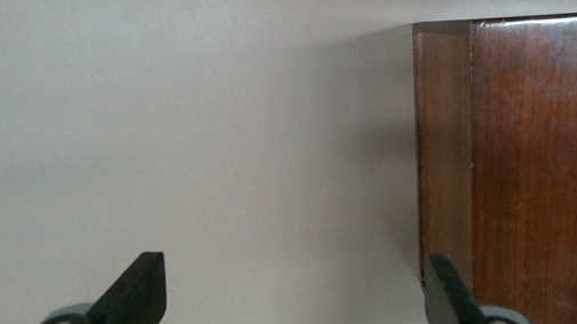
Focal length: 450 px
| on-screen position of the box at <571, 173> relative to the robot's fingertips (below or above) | above |
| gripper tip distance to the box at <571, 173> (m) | 0.284 |
